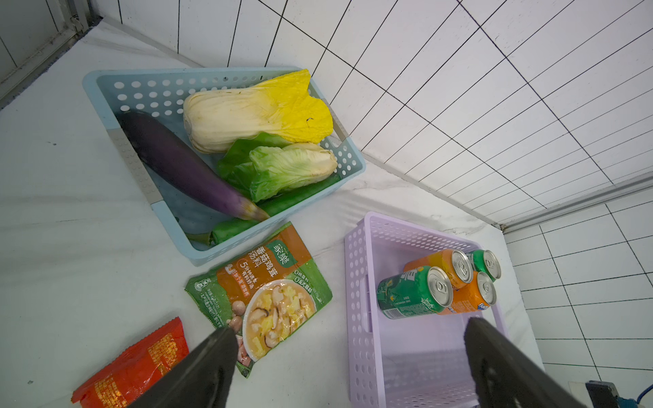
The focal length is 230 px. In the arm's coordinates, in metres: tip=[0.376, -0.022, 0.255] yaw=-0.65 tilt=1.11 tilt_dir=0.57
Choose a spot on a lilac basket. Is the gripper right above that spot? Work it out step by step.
Lilac basket: at (420, 374)
Spot straight below the gripper: (224, 344)
Offset right in the image ≈ 0.330 m
Offset up in the image ≈ -0.043 m
Image right, in the arm's axes = (cos(yaw), sin(yaw)) = (cos(-0.65), sin(-0.65)) = (0.796, -0.605)
Image up, in the arm's axes = (-sin(yaw), cos(yaw)) = (0.605, 0.796)
Move = offset right × image right + offset up × image up = 0.330 × (0.796, -0.605) + (-0.043) × (0.605, 0.796) = (0.237, -0.234) m
Goal = tip + move = (0.376, -0.022) + (0.237, -0.234) = (0.613, -0.256) m
Distance to move = √(0.237² + (-0.234)²) = 0.333 m
Lined up (within 0.02 m)? 0.333 ≥ 0.02, so no
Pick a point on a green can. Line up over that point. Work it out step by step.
Green can: at (418, 292)
Spot straight below the gripper: (224, 344)
Offset right in the image ≈ 0.226 m
Offset up in the image ≈ 0.059 m
Image right, in the arm's axes = (cos(yaw), sin(yaw)) = (cos(-0.65), sin(-0.65)) = (0.796, -0.605)
Image up, in the arm's axes = (-sin(yaw), cos(yaw)) = (0.605, 0.796)
Move = offset right × image right + offset up × image up = 0.226 × (0.796, -0.605) + 0.059 × (0.605, 0.796) = (0.216, -0.090) m
Goal = tip + move = (0.376, -0.022) + (0.216, -0.090) = (0.592, -0.112) m
Distance to move = √(0.216² + (-0.090)²) = 0.234 m
Lined up before moving (within 0.02 m)? 0.234 ≥ 0.02, so no
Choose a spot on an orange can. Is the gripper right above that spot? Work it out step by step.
Orange can: at (450, 259)
Spot straight below the gripper: (224, 344)
Offset right in the image ≈ 0.302 m
Offset up in the image ≈ 0.114 m
Image right, in the arm's axes = (cos(yaw), sin(yaw)) = (cos(-0.65), sin(-0.65)) = (0.796, -0.605)
Image up, in the arm's axes = (-sin(yaw), cos(yaw)) = (0.605, 0.796)
Move = offset right × image right + offset up × image up = 0.302 × (0.796, -0.605) + 0.114 × (0.605, 0.796) = (0.309, -0.092) m
Goal = tip + move = (0.376, -0.022) + (0.309, -0.092) = (0.685, -0.114) m
Distance to move = √(0.309² + (-0.092)²) = 0.322 m
Lined up (within 0.02 m)? 0.322 ≥ 0.02, so no
